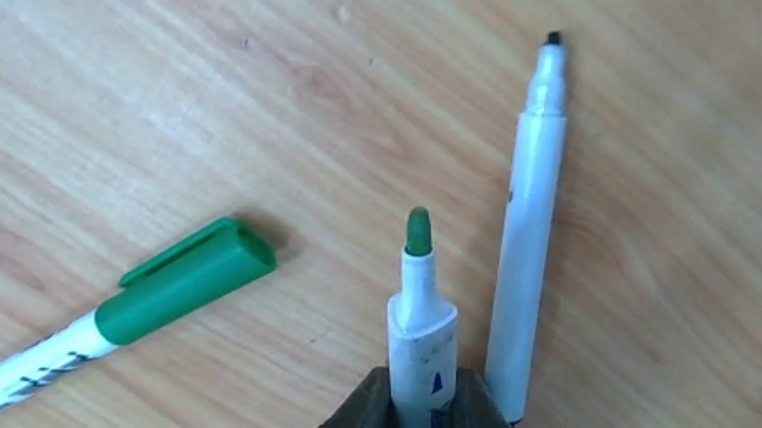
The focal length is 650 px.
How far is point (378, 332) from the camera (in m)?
0.148
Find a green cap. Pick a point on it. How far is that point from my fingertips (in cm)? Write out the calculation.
Where the fingertips would meet: pixel (424, 386), depth ~ 14.9 cm
Green cap: pixel (215, 262), depth ~ 13.2 cm
Ahead = object depth - fingertip depth = 13.2 - 14.9 = -1.7 cm
Right of the fingertips ~ -4.2 cm
Down from the fingertips ~ -2.7 cm
Distance = sqrt(ahead**2 + right**2 + down**2) = sqrt((-1.7)**2 + (-4.2)**2 + (-2.7)**2) = 5.3 cm
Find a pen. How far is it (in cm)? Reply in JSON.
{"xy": [541, 129], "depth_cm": 12.3}
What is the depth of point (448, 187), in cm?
13.4
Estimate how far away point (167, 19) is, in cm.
12.4
